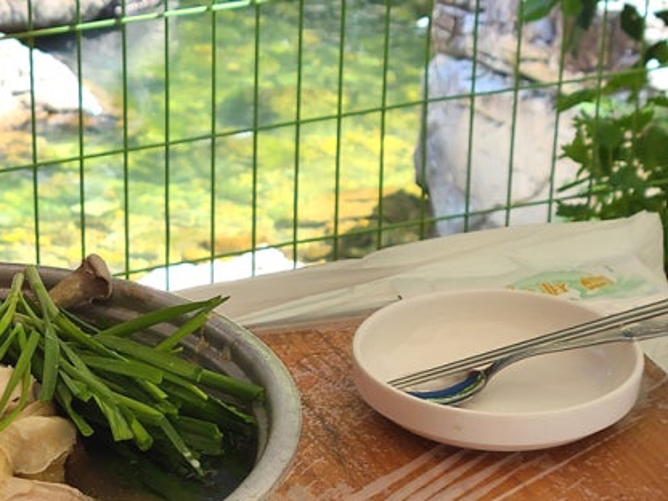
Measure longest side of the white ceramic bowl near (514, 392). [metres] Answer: about 0.158 m
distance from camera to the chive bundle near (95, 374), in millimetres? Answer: about 1004 mm
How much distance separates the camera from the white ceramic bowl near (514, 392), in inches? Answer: about 50.7 in
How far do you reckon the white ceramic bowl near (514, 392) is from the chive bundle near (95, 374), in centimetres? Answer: about 36.9 cm
